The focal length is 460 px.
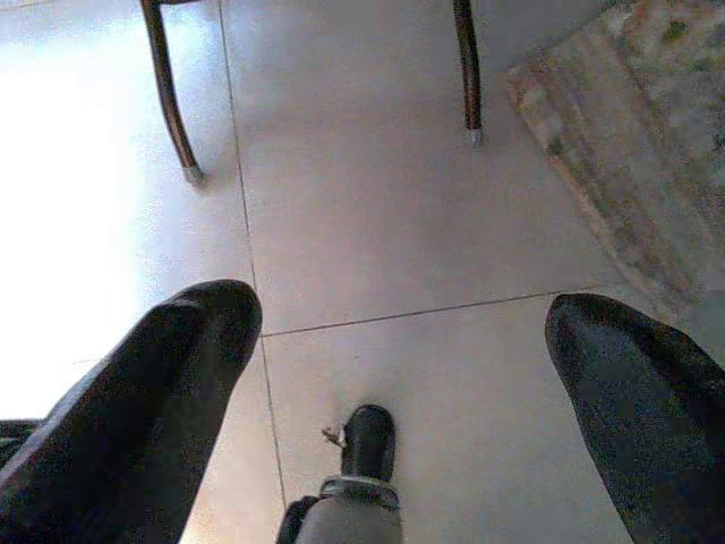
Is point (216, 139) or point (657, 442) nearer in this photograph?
point (657, 442)

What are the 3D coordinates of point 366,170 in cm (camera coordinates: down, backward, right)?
(-13.6, -65.4, 0.6)

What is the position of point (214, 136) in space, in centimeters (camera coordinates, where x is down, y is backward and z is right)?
(-19.0, -67.4, -21.7)

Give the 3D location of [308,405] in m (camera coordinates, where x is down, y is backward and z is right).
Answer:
(0.194, -0.642, -0.075)

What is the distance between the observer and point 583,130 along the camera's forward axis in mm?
639

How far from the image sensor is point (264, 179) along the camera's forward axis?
2.178 ft

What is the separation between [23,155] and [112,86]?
174mm

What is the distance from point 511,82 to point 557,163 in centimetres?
13.3

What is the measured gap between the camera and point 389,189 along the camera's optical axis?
651 mm

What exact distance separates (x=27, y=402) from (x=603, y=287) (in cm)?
84.5

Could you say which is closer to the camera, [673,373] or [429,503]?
[673,373]

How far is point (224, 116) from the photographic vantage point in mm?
676

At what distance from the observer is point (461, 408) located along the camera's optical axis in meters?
0.63

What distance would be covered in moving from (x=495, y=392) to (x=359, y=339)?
20.0cm

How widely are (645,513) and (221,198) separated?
25.95 inches

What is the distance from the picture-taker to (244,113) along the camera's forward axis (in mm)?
674

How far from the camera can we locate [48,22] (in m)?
0.71

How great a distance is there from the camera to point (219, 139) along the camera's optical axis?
2.209 ft

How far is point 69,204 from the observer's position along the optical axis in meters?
0.69

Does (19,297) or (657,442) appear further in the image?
(19,297)

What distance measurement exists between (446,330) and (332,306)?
0.533 ft
